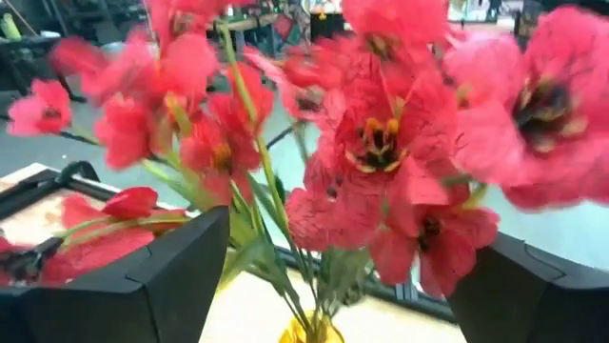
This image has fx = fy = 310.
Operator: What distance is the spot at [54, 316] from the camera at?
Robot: About 3.9 cm.
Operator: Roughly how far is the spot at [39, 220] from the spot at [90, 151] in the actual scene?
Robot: About 251.3 cm.
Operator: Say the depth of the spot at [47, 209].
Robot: About 60.4 cm.
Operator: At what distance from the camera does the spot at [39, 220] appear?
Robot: About 57.6 cm.
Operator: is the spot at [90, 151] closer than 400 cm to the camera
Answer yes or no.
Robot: Yes.
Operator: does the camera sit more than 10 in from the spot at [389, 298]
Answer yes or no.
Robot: Yes.
